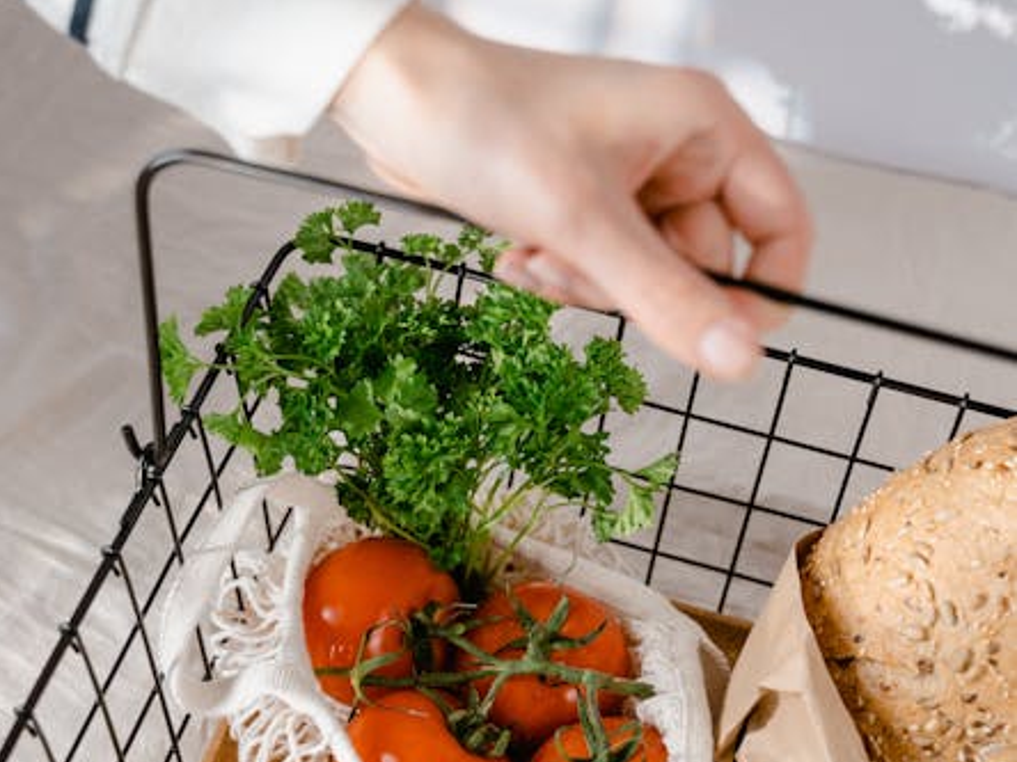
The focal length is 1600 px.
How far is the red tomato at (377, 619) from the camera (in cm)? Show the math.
Edge pixels: (353, 539), (352, 703)
Physical size ≈ 6.7 cm
Size in pixels = √((353 − 352)² + (703 − 539)²) = 164 px
Depth = focal length × physical size ÷ size in pixels = 1600 × 6.7 ÷ 164 = 65.4 cm
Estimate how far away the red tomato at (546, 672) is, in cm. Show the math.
Edge pixels: (470, 686), (623, 621)
Physical size ≈ 6.7 cm
Size in pixels = √((623 − 470)² + (686 − 621)²) = 166 px
Depth = focal length × physical size ÷ size in pixels = 1600 × 6.7 ÷ 166 = 64.6 cm
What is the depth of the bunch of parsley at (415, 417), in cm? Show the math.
Edge pixels: (285, 252), (648, 525)
Physical size ≈ 17.7 cm
Size in pixels = √((648 − 285)² + (525 − 252)²) = 454 px
Depth = focal length × physical size ÷ size in pixels = 1600 × 17.7 ÷ 454 = 62.4 cm
